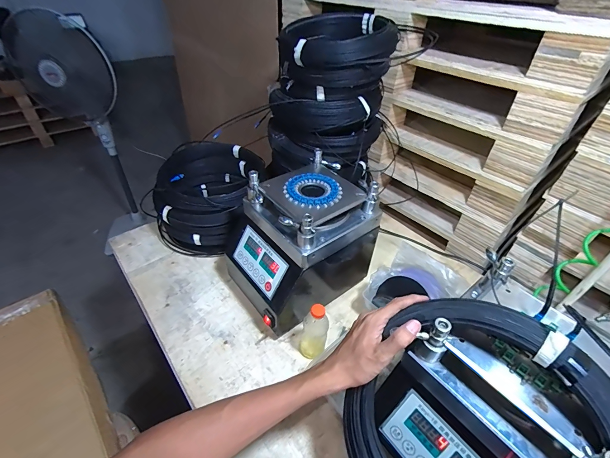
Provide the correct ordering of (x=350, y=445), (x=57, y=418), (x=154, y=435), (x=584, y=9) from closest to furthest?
(x=154, y=435) < (x=350, y=445) < (x=584, y=9) < (x=57, y=418)

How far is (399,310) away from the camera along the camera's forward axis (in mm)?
430

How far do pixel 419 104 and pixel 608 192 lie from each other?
1.647 ft

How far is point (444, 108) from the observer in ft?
2.909

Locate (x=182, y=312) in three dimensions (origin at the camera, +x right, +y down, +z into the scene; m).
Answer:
(-0.287, 0.196, 0.723)

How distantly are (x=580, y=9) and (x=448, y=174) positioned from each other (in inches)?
20.27

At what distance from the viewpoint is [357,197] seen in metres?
0.630

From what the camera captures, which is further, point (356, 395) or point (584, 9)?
point (584, 9)

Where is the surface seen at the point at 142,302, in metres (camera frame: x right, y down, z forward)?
(-0.389, 0.175, 0.739)

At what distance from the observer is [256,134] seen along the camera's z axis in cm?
136.2

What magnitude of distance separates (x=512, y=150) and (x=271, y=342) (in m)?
0.747

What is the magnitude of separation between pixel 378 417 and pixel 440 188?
78.7 centimetres

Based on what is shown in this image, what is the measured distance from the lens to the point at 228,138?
1334mm

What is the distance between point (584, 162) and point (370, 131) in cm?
51.2

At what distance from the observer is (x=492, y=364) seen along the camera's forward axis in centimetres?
37.3

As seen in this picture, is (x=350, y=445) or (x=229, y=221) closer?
(x=350, y=445)

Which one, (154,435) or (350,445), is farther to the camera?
(350,445)

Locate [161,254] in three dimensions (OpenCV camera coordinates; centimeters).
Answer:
(-39.6, 6.9, 85.2)

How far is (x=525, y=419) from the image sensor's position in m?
0.357

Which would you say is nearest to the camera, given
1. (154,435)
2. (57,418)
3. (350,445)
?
(154,435)

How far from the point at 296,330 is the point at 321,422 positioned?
19.2 centimetres

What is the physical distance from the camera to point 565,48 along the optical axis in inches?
24.81

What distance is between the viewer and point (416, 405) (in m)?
0.425
